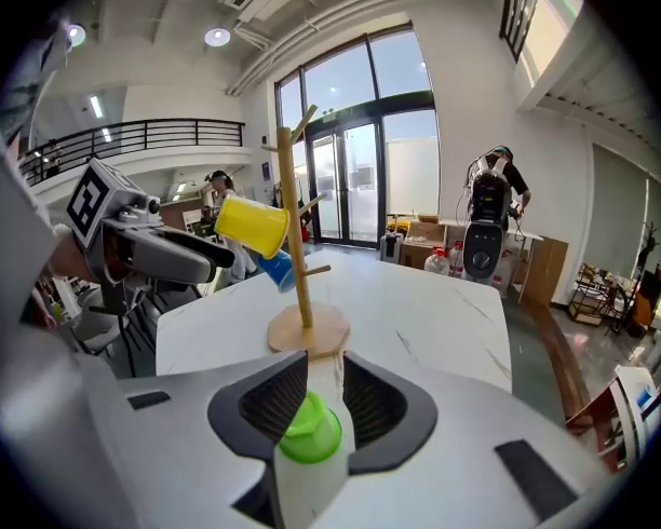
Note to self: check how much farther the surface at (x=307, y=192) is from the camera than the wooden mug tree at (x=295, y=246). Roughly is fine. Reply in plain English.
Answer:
Approximately 3.3 m.
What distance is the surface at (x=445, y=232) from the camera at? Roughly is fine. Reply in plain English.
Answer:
I'd say 1.7 m.
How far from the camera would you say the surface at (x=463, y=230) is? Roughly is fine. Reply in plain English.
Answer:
1.7 m or so.
